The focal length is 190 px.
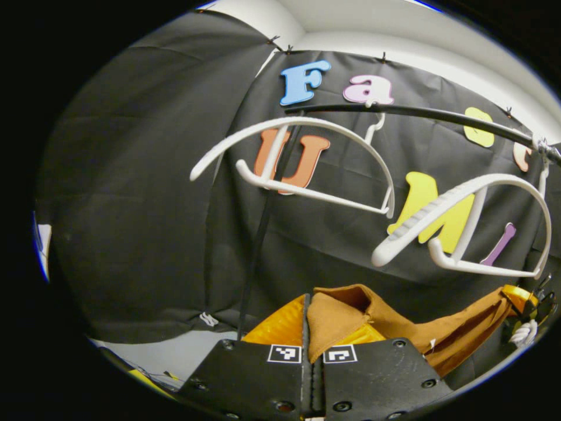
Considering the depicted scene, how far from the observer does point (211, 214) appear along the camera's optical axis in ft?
2.771

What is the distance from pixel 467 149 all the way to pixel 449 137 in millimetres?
97

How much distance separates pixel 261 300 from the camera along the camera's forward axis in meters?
0.824

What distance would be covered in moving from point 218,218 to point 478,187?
0.904 m

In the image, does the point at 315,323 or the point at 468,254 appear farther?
the point at 468,254

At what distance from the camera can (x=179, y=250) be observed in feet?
2.445

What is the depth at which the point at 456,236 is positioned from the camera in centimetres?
45.6

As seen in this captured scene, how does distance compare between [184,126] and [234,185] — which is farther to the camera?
[234,185]

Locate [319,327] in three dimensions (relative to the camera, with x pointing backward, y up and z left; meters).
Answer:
(-0.081, -0.071, -0.017)

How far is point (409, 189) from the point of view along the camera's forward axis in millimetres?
530

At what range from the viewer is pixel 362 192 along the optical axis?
60.9 centimetres

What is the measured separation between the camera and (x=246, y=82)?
67.4 cm

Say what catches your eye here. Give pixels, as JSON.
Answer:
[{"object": "brown garment", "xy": [409, 328]}, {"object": "white hangers", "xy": [468, 228]}]

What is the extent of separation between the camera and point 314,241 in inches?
26.58

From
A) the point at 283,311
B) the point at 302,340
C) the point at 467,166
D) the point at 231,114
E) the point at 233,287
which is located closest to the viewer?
the point at 302,340

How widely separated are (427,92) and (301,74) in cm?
57.3

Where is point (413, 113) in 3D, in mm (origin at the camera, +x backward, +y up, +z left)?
(-158, 140, -153)

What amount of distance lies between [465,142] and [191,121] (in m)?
1.073
